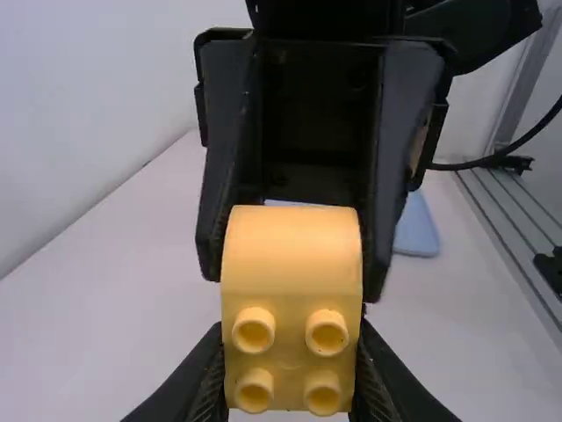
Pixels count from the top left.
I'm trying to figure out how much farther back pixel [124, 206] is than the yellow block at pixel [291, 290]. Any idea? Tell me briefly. 0.509 m behind.
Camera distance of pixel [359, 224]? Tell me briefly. Depth: 0.086 m.
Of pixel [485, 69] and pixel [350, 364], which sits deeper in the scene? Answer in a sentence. Pixel [485, 69] is the farther one.
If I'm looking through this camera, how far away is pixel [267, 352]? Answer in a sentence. I'd say 0.079 m.
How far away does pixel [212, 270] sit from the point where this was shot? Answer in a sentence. It's 0.083 m away.
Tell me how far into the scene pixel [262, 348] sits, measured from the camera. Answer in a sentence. Its depth is about 0.075 m.
